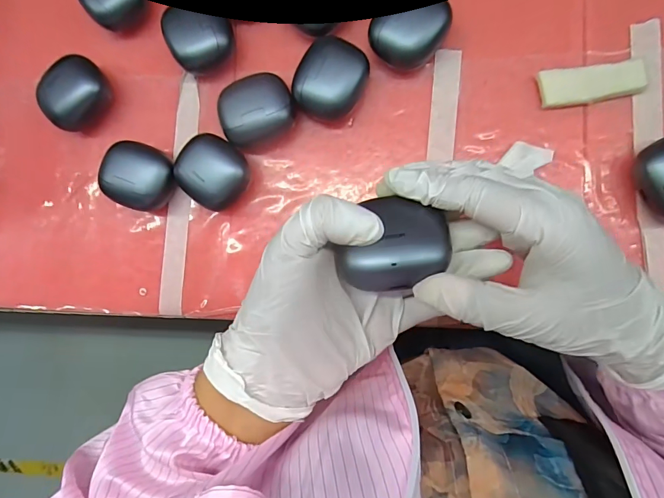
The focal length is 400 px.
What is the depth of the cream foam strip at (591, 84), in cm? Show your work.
Edges: (538, 89), (646, 76)
True size ~ 7.8 cm
Size in pixels = sqrt((646 - 538)**2 + (89 - 76)**2) = 109 px
Depth = focal length * true size / size in pixels = 400 * 7.8 / 109 = 28.6 cm
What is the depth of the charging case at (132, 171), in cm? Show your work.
Edges: (97, 176), (174, 176)
True size ~ 6.1 cm
Size in pixels = 174 - 97 = 77 px
Depth = focal length * true size / size in pixels = 400 * 6.1 / 77 = 31.7 cm
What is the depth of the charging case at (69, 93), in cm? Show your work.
Edges: (47, 119), (98, 68)
True size ~ 5.9 cm
Size in pixels = sqrt((98 - 47)**2 + (119 - 68)**2) = 72 px
Depth = focal length * true size / size in pixels = 400 * 5.9 / 72 = 32.8 cm
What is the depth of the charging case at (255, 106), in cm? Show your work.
Edges: (219, 123), (291, 95)
True size ~ 5.9 cm
Size in pixels = sqrt((291 - 219)**2 + (123 - 95)**2) = 77 px
Depth = focal length * true size / size in pixels = 400 * 5.9 / 77 = 30.6 cm
